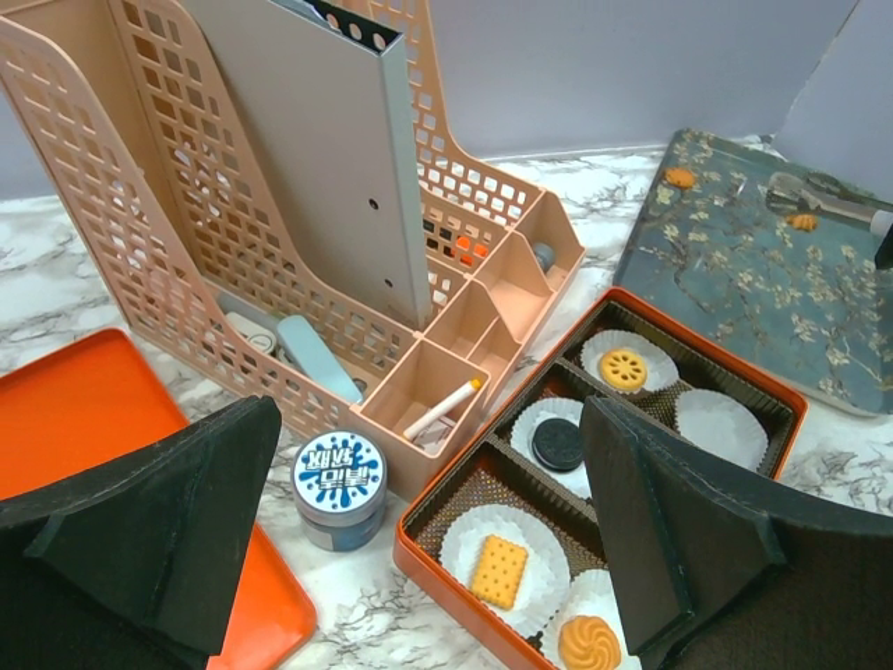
With the gripper opened to 3 cm, will the round blue-and-white tin located at (339, 471) fit between the fingers? Return a boolean. False
Guess the length of the round blue-and-white tin located at (339, 471). Reply in plain English. 8.5 cm or so.
Which one is deeper in the image, the orange cookie located at (621, 366) or the round blue-and-white tin located at (339, 471)? Reply in plain English. That would be the orange cookie.
Estimate the camera's range to the peach desk organizer located at (113, 83). Reply in plain English. Approximately 37.9 cm.
